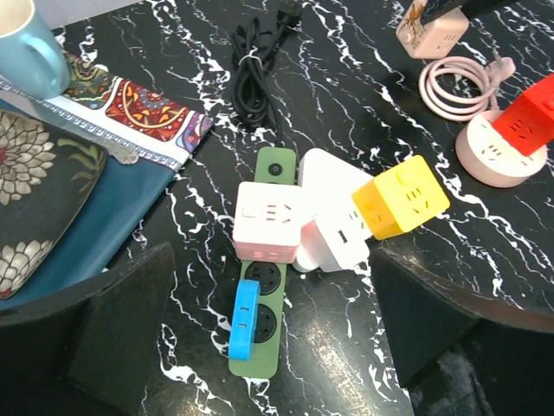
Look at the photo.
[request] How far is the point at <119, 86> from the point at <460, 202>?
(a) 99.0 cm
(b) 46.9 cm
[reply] b
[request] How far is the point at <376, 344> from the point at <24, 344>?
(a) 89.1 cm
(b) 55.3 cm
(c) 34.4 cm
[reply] c
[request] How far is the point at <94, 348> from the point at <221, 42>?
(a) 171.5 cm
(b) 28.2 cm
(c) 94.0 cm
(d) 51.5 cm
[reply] d
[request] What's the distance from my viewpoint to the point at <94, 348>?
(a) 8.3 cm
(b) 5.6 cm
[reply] a
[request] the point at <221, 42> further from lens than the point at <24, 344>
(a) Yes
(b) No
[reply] a
